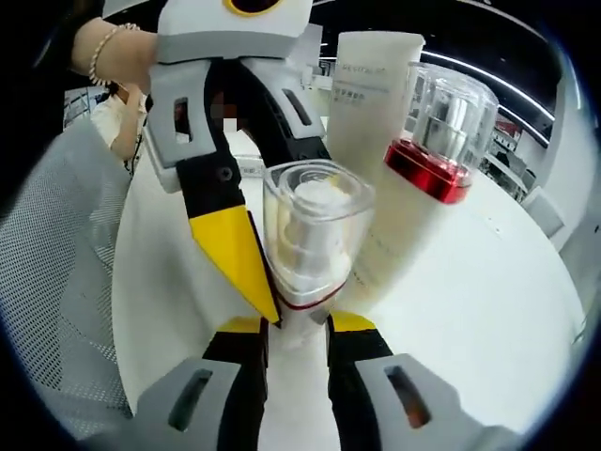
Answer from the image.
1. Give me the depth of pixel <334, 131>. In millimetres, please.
Roughly 113mm.
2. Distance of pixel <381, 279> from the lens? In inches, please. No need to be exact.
Roughly 4in.
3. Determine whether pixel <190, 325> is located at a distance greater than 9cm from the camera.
yes
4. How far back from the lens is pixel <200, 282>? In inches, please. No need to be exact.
It's about 6in away.
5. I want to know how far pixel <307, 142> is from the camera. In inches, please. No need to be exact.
3in or so.
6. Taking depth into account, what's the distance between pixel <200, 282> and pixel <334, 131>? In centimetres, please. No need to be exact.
Somewhere around 16cm.
